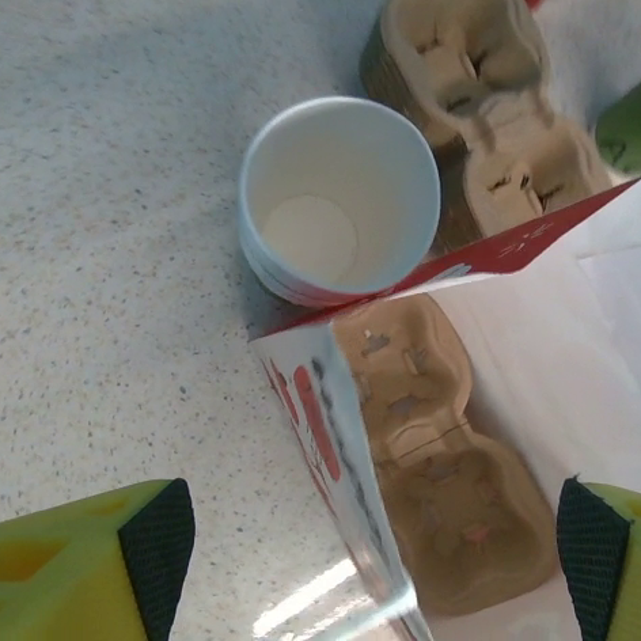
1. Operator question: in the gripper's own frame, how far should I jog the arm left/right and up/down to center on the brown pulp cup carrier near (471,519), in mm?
The gripper should go 65 mm to the right and 210 mm down.
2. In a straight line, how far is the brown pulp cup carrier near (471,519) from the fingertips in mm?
About 288 mm straight-line.
